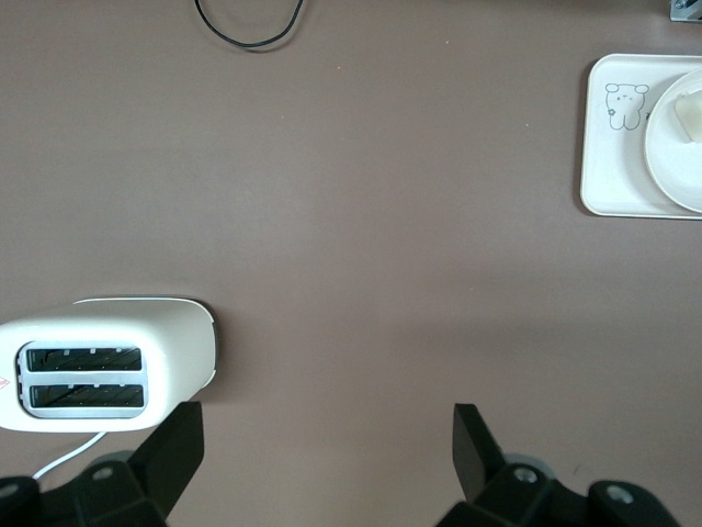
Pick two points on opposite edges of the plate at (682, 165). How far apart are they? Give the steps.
Real span ≈ 15.9 cm
Edges: (673, 83), (673, 200)
Apparent span = 200 - 83 = 117 px
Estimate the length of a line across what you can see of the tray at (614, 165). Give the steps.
Real span ≈ 22.3 cm
Edges: (640, 216), (645, 55)
Apparent span = √((645 - 640)² + (216 - 55)²) = 161 px
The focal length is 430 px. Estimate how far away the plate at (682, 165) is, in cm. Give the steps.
Distance from the camera = focal length · real span / apparent span = 430 · 15.9 / 117 = 58.4 cm
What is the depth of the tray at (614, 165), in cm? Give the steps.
Distance from the camera = focal length · real span / apparent span = 430 · 22.3 / 161 = 59.6 cm
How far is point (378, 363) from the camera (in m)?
0.62
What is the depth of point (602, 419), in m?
0.62
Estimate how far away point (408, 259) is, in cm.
61.2
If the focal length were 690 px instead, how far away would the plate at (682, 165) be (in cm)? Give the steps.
Distance from the camera = focal length · real span / apparent span = 690 · 15.9 / 117 = 93.8 cm
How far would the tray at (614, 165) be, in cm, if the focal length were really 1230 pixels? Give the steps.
Distance from the camera = focal length · real span / apparent span = 1230 · 22.3 / 161 = 170.4 cm
